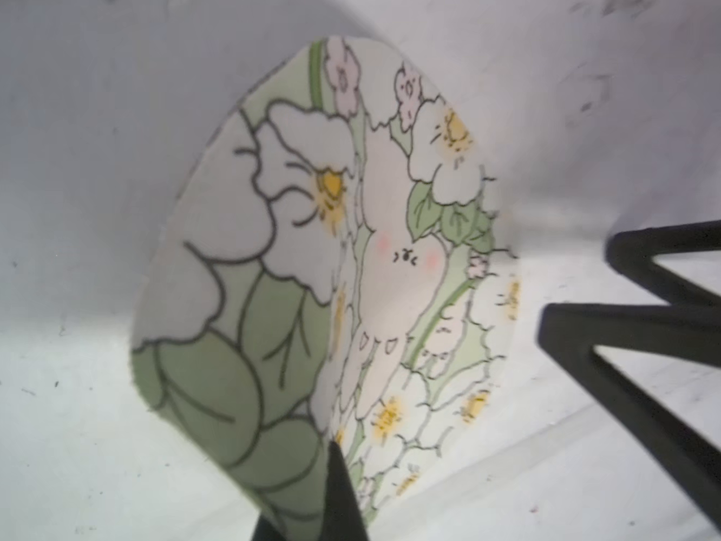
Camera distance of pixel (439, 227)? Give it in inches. 5.4 in
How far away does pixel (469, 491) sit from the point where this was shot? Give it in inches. 7.8 in
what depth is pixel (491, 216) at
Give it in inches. 6.0 in
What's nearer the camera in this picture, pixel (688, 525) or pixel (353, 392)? pixel (353, 392)
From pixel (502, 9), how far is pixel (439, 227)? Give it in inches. 2.9 in
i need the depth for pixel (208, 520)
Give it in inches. 5.9 in
